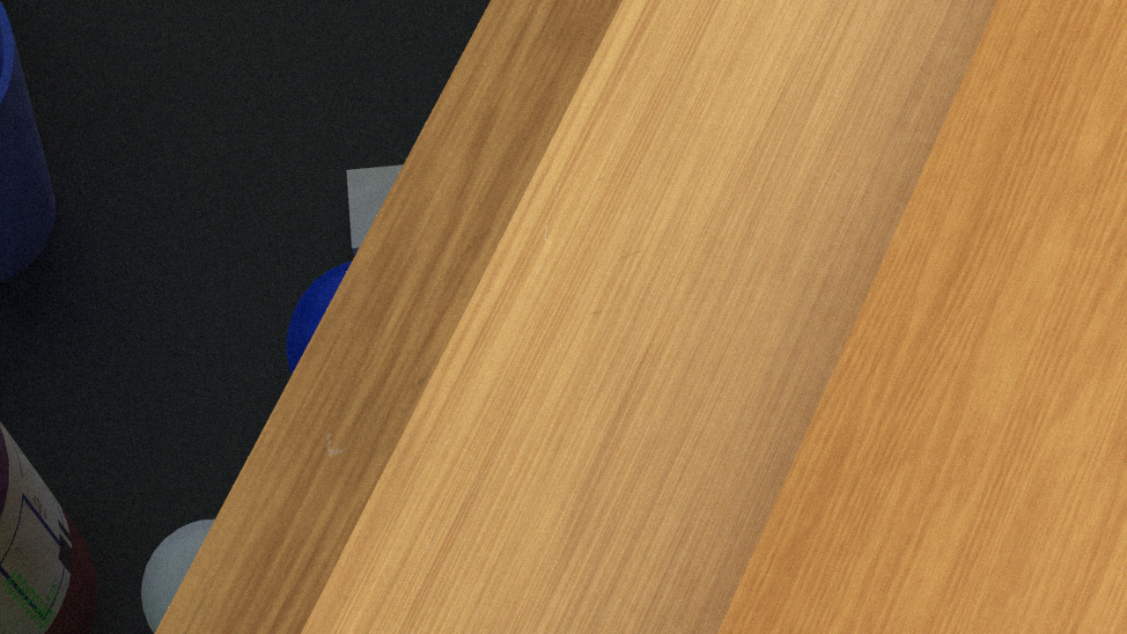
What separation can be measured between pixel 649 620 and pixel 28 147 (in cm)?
31.4

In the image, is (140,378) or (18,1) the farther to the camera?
(18,1)

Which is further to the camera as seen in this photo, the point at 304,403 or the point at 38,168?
the point at 38,168

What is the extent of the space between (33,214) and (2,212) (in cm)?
2.5

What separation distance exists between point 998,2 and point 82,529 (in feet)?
3.05

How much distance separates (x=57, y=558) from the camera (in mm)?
707

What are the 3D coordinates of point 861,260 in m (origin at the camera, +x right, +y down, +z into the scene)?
(0.160, -0.031, 1.272)

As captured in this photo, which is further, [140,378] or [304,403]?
[140,378]

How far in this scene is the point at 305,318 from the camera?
0.74 metres

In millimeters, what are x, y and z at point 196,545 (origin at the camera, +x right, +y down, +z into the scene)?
(-112, 70, 724)

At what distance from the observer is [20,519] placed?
2.173 ft

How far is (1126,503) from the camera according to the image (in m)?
1.42

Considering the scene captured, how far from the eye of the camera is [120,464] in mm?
779

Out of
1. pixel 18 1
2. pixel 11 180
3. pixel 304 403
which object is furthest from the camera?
pixel 18 1

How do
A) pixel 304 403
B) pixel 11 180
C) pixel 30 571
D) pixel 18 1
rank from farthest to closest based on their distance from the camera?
pixel 18 1
pixel 11 180
pixel 30 571
pixel 304 403

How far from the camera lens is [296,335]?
0.75 metres

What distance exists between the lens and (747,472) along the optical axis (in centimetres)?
110.1

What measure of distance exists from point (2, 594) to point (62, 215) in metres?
0.18

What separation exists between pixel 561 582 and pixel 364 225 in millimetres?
209

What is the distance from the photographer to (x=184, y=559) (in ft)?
2.37

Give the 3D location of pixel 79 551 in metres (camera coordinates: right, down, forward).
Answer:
(-0.152, 0.074, 0.741)

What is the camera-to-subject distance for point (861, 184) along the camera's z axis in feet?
3.46

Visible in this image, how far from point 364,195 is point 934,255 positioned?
744 mm
